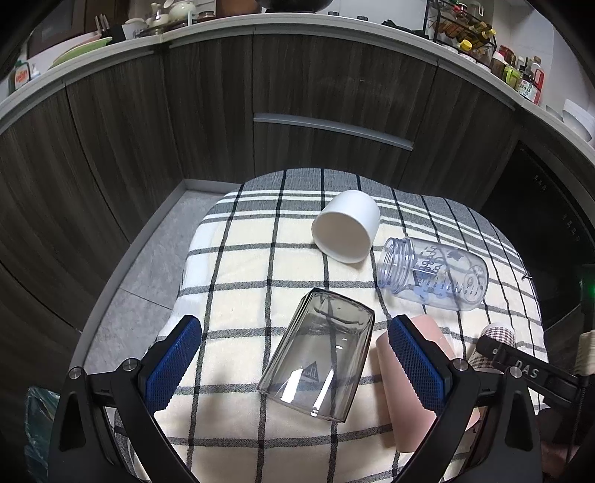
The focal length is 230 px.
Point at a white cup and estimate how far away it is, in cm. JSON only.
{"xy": [344, 230], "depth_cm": 23.3}
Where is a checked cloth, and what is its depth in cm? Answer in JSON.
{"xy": [253, 260], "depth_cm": 25.8}
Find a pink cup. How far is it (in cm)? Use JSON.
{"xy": [412, 421], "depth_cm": 11.5}
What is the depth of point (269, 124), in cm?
75.4
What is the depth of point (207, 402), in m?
0.16
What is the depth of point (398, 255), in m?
0.21
